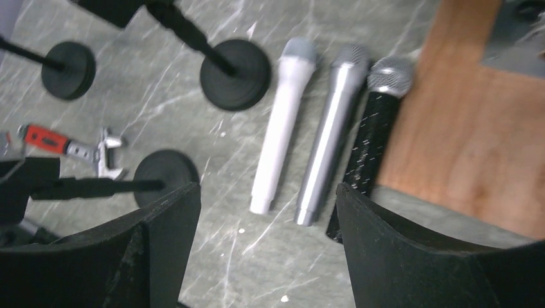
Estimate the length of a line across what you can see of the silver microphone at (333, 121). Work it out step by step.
Physical span ≈ 23.0 cm
Edges: (304, 225), (356, 44)
Apparent span = √((356 - 304)² + (225 - 44)²) = 188 px
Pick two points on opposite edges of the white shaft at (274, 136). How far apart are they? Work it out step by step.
Physical span ≈ 20.4 cm
Edges: (251, 211), (299, 60)
Apparent span = √((299 - 251)² + (211 - 60)²) = 158 px
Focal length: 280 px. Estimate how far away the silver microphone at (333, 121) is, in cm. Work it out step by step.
Distance from the camera = focal length × physical span / apparent span = 280 × 23.0 / 188 = 34.3 cm
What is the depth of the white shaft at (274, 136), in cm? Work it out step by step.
Distance from the camera = focal length × physical span / apparent span = 280 × 20.4 / 158 = 36.2 cm
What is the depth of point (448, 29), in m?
0.337
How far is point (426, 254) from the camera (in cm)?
5.7
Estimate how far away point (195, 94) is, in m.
0.433
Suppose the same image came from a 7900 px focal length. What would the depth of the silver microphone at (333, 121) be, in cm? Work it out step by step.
Distance from the camera = focal length × physical span / apparent span = 7900 × 23.0 / 188 = 966.5 cm
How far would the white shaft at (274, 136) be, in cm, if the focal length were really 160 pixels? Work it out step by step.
Distance from the camera = focal length × physical span / apparent span = 160 × 20.4 / 158 = 20.7 cm
